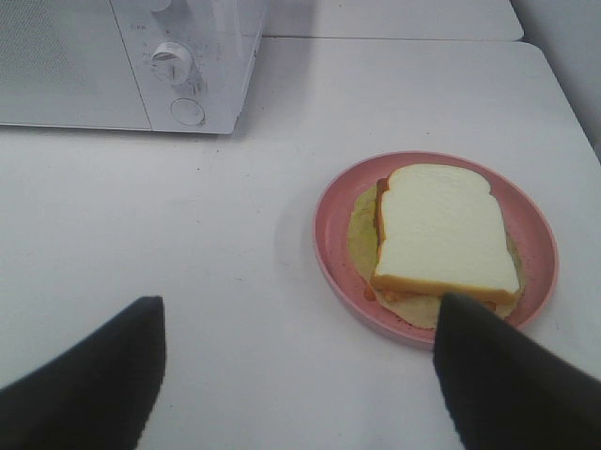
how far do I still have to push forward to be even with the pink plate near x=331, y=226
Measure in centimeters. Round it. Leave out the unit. 31
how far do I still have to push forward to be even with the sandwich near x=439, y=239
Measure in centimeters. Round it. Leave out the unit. 25
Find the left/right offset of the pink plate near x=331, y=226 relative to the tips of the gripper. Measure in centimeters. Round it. 4 right
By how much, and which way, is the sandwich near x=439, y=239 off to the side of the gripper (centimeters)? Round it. 12 right
